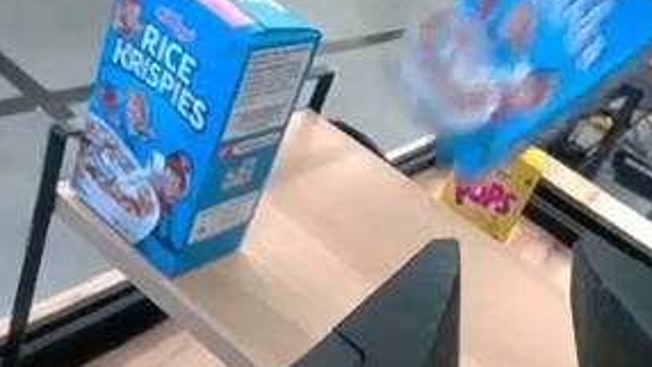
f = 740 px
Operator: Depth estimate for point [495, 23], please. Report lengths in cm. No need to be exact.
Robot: About 35 centimeters from the camera.
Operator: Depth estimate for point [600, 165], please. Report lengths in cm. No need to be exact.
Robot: About 268 centimeters from the camera.
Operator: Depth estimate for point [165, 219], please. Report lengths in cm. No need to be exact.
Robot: About 33 centimeters from the camera.
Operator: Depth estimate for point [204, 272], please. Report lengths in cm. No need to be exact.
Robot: About 35 centimeters from the camera.
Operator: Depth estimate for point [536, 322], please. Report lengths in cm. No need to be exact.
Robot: About 40 centimeters from the camera.
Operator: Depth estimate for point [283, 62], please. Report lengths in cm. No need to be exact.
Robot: About 30 centimeters from the camera.
